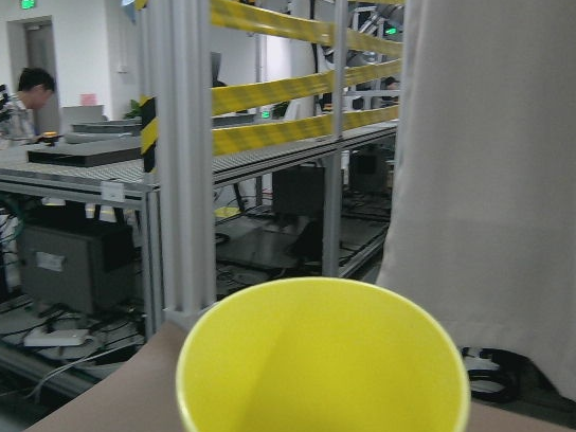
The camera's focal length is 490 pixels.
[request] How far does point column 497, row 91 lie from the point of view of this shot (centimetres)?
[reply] It's about 84.0 centimetres away.
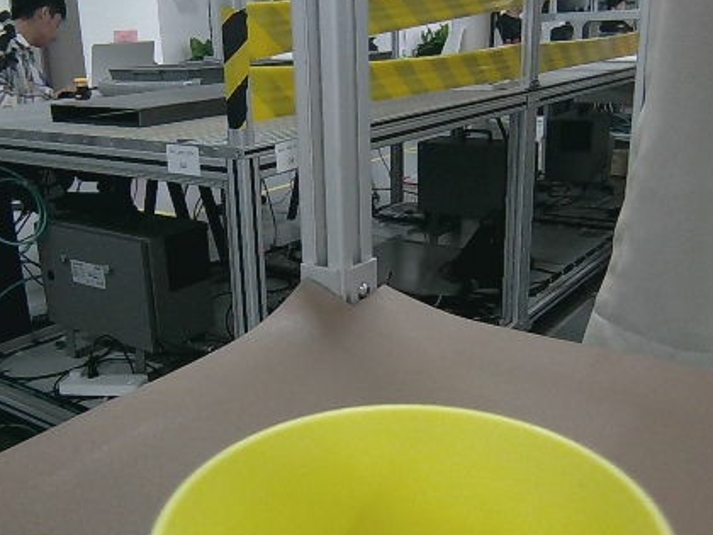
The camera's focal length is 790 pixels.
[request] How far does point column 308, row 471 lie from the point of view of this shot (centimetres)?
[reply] It's about 15.5 centimetres away.
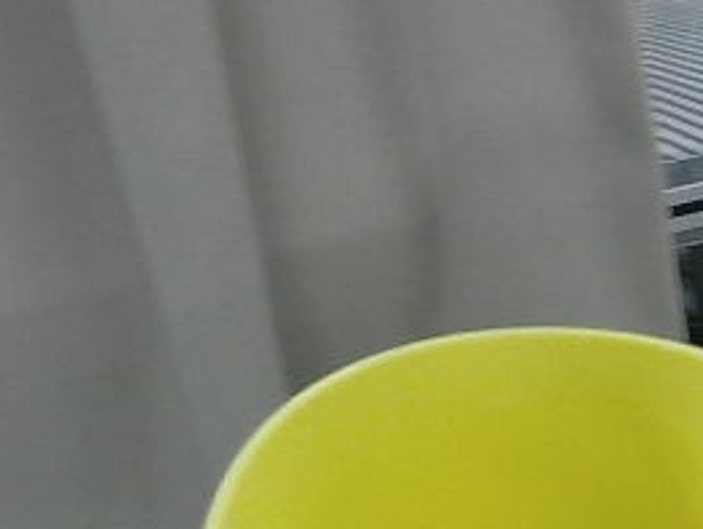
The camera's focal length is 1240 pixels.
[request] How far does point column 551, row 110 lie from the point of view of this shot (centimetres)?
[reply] It's about 86.7 centimetres away.
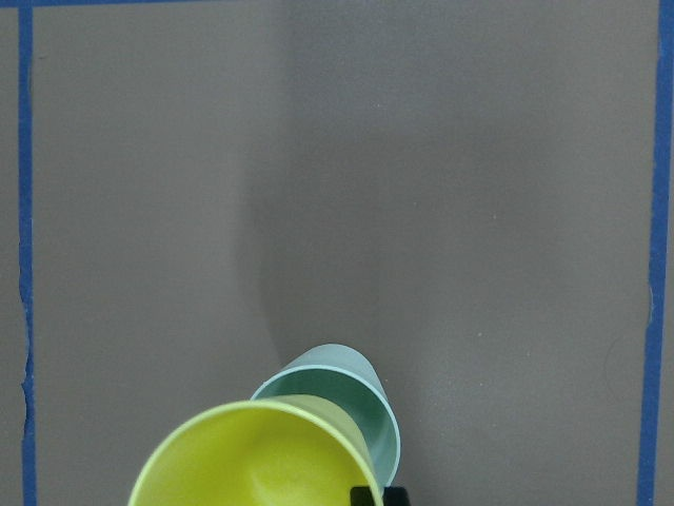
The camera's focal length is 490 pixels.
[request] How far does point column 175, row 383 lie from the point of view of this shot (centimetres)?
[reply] It's about 32.6 centimetres away.
